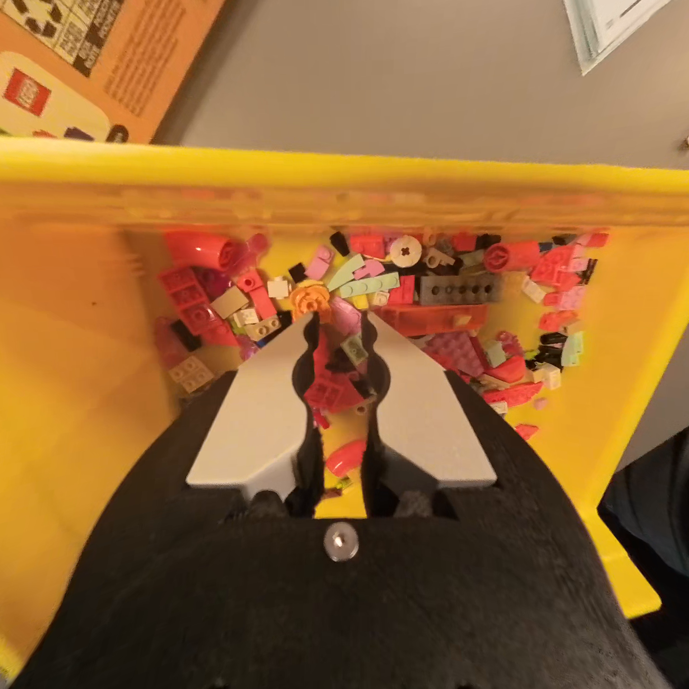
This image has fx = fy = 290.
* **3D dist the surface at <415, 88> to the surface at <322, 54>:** 4 cm
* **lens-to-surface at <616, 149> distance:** 16 cm
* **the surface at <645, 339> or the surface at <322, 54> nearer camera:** the surface at <322, 54>
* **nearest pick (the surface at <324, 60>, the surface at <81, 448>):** the surface at <81, 448>
